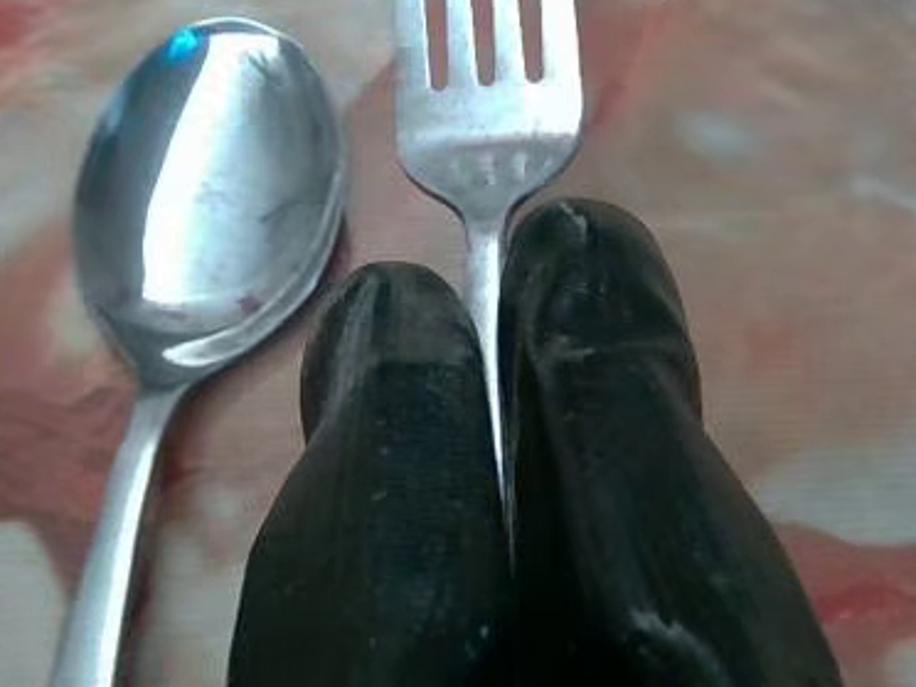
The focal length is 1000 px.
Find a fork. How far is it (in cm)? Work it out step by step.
Position in the image: (481, 144)
Edge pixels: (402, 164), (562, 164)
Apparent span = 562 − 402 = 160 px
Real span ≈ 2.0 cm
Distance = focal length × real span ÷ apparent span = 1000 × 2.0 ÷ 160 = 12.5 cm
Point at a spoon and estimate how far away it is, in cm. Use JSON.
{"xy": [212, 180], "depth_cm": 13.7}
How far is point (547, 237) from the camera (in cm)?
9.5
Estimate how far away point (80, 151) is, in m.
0.167
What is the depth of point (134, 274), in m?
0.134
